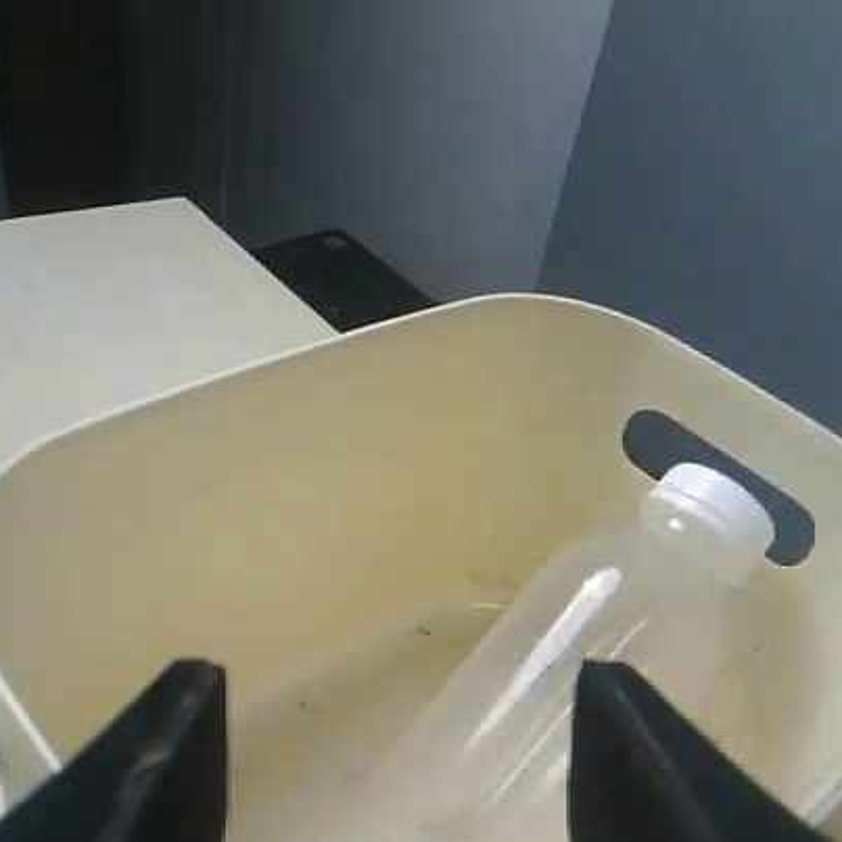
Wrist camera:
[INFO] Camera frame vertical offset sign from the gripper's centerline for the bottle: Down.
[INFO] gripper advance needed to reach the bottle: 18.1 centimetres.
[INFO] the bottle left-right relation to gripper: Right.
